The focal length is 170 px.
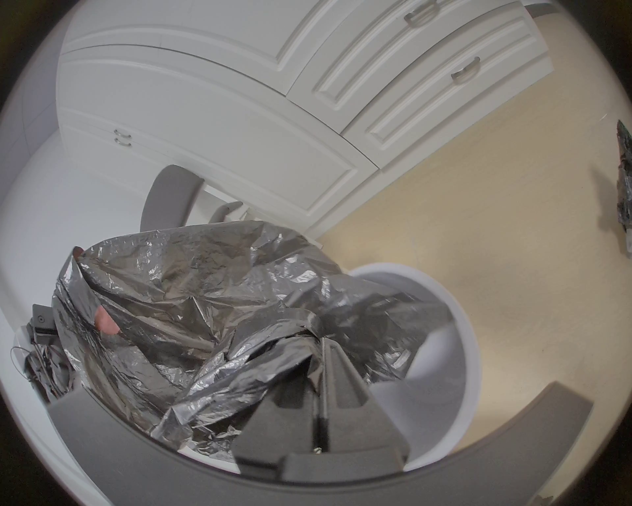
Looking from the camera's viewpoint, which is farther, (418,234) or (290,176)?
(290,176)

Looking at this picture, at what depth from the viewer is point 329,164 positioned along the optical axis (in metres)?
0.52

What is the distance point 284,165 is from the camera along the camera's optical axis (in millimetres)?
538

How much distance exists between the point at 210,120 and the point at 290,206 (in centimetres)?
43.8

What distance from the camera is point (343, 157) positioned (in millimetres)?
498

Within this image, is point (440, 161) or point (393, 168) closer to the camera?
point (440, 161)

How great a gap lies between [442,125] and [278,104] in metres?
0.47

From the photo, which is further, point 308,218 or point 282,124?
point 308,218

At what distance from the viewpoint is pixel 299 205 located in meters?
0.70

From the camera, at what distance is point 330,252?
73.8 cm

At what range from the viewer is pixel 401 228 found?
46.4 cm

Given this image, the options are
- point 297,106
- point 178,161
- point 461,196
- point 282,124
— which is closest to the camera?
point 461,196

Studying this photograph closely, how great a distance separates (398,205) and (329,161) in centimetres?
26.6

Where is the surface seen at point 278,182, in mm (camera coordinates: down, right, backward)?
(-267, -140, -602)

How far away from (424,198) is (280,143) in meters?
0.46

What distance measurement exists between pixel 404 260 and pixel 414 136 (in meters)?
0.37

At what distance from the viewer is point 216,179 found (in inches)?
23.20

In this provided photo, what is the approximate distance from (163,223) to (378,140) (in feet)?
2.72

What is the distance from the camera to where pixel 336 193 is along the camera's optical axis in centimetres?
62.9

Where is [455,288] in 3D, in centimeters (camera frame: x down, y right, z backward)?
(6.9, 28.2, -28.1)

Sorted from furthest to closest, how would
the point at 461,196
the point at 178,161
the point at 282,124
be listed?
the point at 178,161 → the point at 282,124 → the point at 461,196

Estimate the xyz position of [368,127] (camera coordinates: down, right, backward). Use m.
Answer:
(-0.357, 0.148, -0.401)

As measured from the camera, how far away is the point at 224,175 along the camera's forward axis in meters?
0.57
